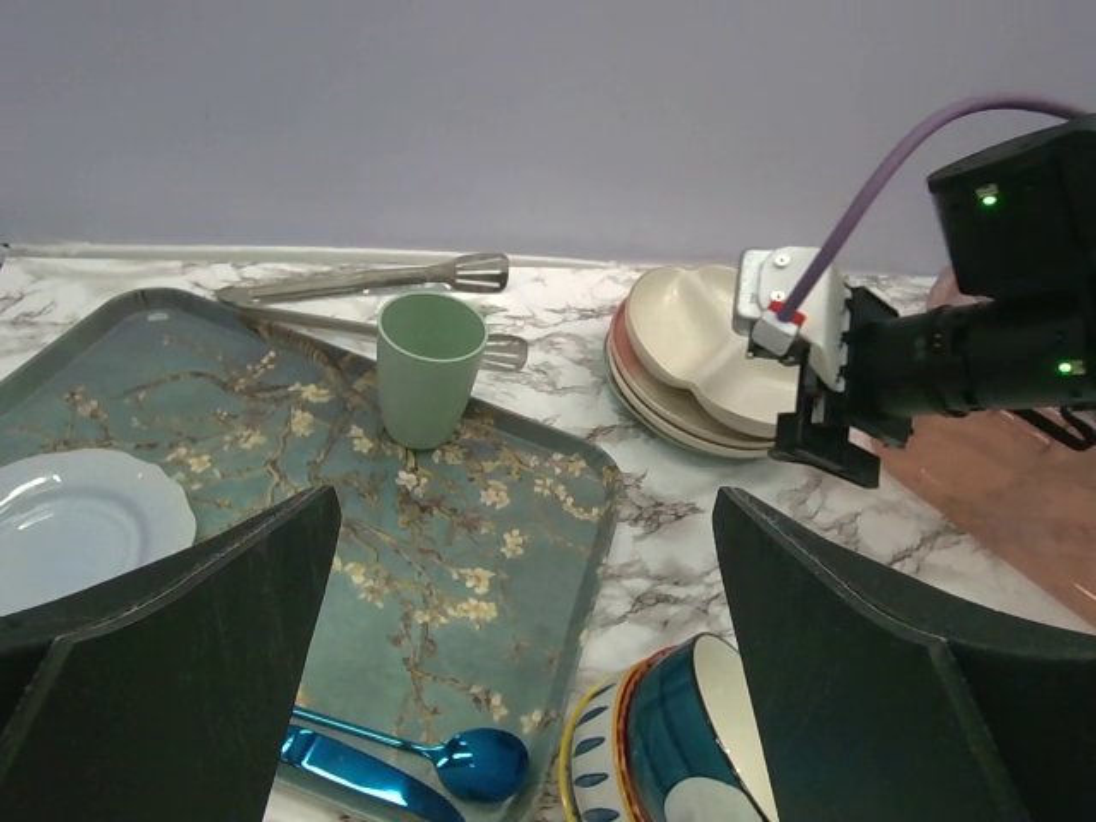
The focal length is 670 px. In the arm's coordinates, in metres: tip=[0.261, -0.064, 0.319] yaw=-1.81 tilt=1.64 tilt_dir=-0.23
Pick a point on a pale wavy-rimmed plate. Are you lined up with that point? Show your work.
Pale wavy-rimmed plate: pixel (77, 523)
Where the gripper would land if lowered straight down: below the image
Error right in the image ≈ -0.239 m
Error up in the image ≈ 0.154 m
Image right, in the arm's axes = (cos(yaw), sin(yaw)) = (cos(-1.81), sin(-1.81)) = (-0.237, -0.972)
Image up, in the arm's axes = (-sin(yaw), cos(yaw)) = (0.972, -0.237)
Move = error right × image right + error up × image up = -0.239 × (-0.237, -0.972) + 0.154 × (0.972, -0.237) = (0.206, 0.196) m
Target = tip + move = (0.261, -0.064) + (0.206, 0.196) = (0.467, 0.132) m
Distance to move = √(0.206² + 0.196²) = 0.284 m
Lined up (within 0.02 m)? 0.284 ≥ 0.02, so no
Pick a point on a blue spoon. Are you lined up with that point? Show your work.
Blue spoon: pixel (463, 759)
Where the gripper would land if lowered straight down: below the image
Error right in the image ≈ 0.015 m
Error up in the image ≈ 0.030 m
Image right, in the arm's axes = (cos(yaw), sin(yaw)) = (cos(-1.81), sin(-1.81)) = (-0.237, -0.972)
Image up, in the arm's axes = (-sin(yaw), cos(yaw)) = (0.972, -0.237)
Move = error right × image right + error up × image up = 0.015 × (-0.237, -0.972) + 0.030 × (0.972, -0.237) = (0.026, -0.022) m
Target = tip + move = (0.261, -0.064) + (0.026, -0.022) = (0.287, -0.086) m
Distance to move = √(0.026² + (-0.022)²) = 0.034 m
Lined up (within 0.02 m)? 0.034 ≥ 0.02, so no
